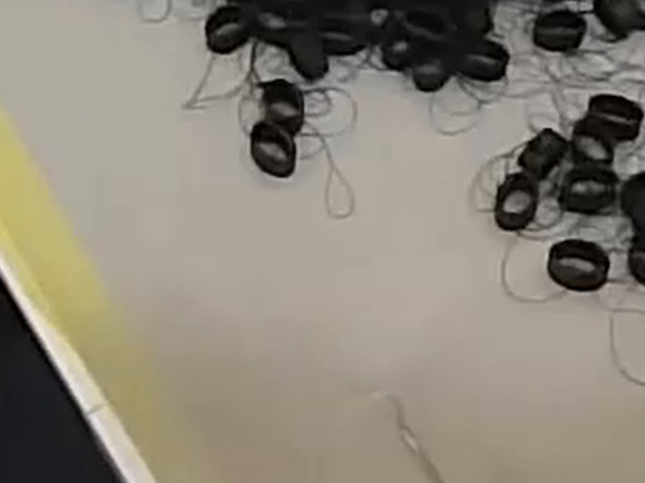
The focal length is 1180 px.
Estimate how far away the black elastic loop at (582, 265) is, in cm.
40.5
